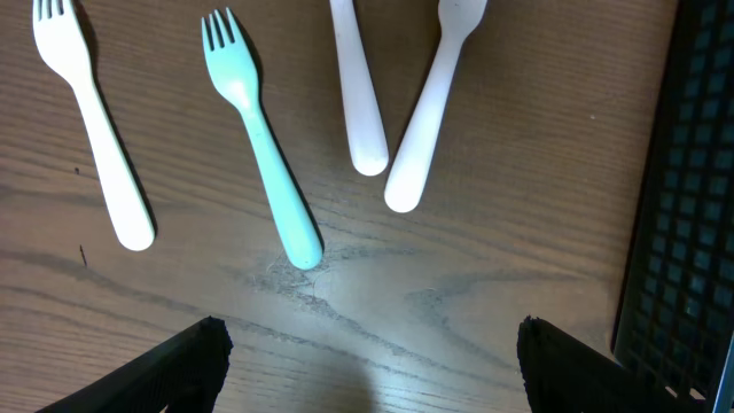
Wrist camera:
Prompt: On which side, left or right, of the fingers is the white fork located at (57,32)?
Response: left

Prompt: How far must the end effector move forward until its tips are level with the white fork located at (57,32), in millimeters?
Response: 156

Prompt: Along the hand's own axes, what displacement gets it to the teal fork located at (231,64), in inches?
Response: left by 3.0; up by 2.1; forward by 5.9

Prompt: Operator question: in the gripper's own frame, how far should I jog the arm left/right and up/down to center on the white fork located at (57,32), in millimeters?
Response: left by 174; up by 69

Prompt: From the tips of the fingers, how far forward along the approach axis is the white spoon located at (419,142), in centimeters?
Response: 14.4

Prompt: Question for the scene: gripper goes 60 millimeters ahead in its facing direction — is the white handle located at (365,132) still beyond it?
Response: yes

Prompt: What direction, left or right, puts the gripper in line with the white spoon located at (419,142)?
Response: right

